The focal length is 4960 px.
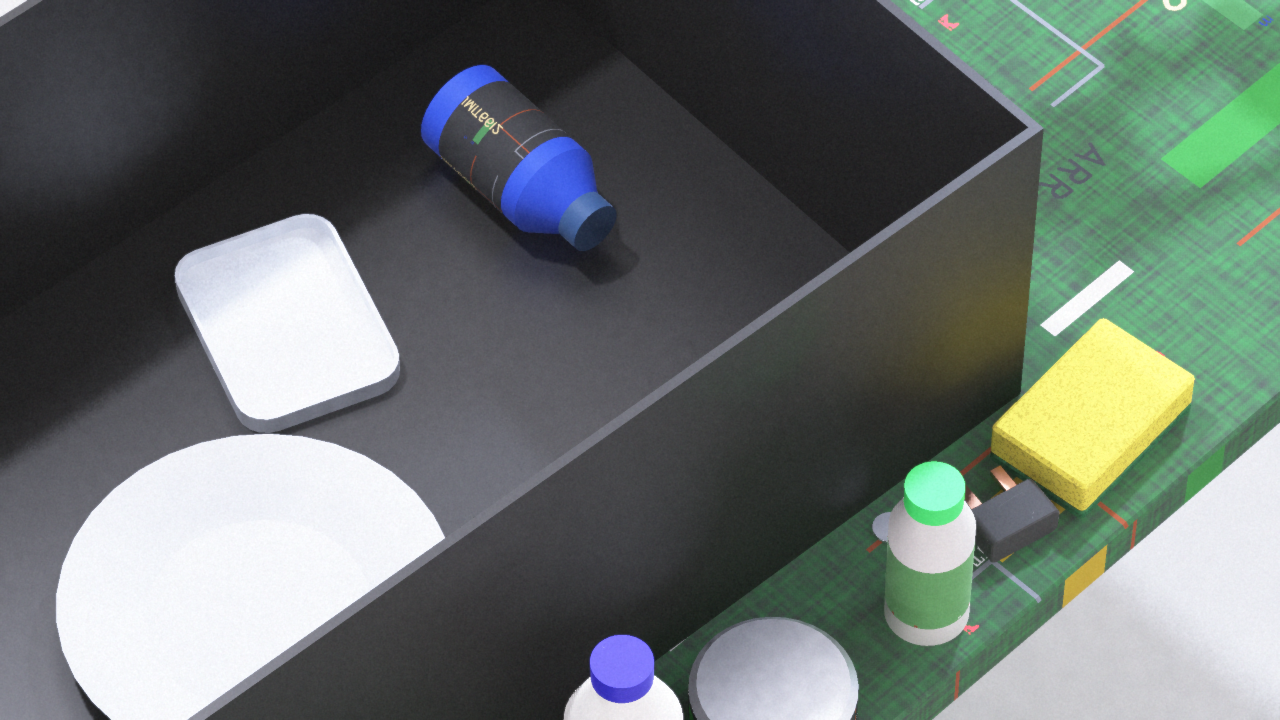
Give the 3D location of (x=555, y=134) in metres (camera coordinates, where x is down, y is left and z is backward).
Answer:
(-0.121, 0.045, -2.662)

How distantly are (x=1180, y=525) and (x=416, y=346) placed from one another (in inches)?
37.35

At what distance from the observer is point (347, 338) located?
2.642m

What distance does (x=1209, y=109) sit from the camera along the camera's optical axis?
8.987ft

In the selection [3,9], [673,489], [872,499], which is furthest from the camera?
[3,9]

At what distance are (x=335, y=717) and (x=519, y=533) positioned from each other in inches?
4.81

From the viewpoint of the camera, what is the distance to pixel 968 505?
2566 millimetres

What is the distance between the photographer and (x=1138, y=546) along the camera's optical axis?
3432 millimetres

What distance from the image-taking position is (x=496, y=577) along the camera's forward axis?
2349 millimetres

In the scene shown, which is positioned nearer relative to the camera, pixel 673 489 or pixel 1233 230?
pixel 673 489

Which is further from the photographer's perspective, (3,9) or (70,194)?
(3,9)

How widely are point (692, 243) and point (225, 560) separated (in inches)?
12.61

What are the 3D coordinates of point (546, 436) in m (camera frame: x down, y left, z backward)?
(0.040, 0.049, -2.605)

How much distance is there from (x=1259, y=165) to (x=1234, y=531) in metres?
0.761

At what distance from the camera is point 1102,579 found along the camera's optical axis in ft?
11.205

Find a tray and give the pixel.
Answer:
(287, 323)

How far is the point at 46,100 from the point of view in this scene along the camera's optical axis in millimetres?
2559

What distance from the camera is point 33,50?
2.525 m

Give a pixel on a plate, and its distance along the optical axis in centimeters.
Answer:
(226, 566), 255.2 centimeters
